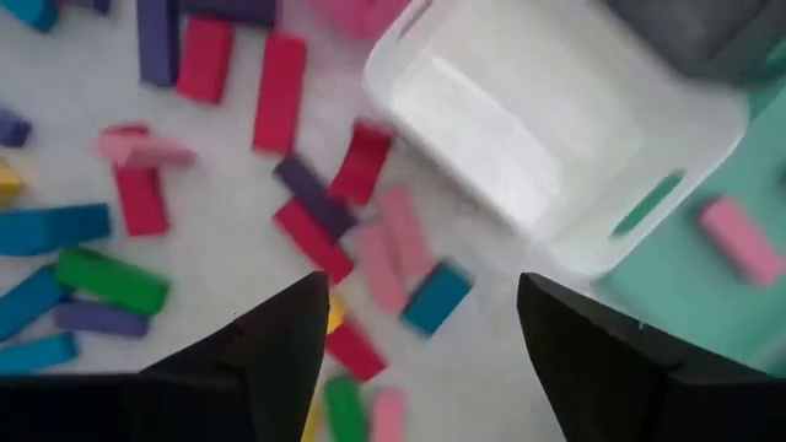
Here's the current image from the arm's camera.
(1) Would taping a card over the right half of the image leave the pink block @ (738, 237) mostly uncovered?
Solution: No.
(2) Taking leftward in the camera view as positive, is the sideways position of the green block @ (89, 270) minus that of the gripper positive or negative?
Solution: Positive.
(3) If this photo were printed on clear film and viewed from the front, would the green block @ (89, 270) be on the left or right of the red block @ (276, 104)?
Solution: Left.
(4) If the red block @ (276, 104) were reflected across the gripper in the camera view, which side of the gripper would it end up on, right or left?
Solution: Right.
(5) Would at least one of these be false in the camera view: 'the pink block @ (738, 237) is left of the gripper', 'the gripper is right of the pink block @ (738, 237)'?
Solution: Yes.
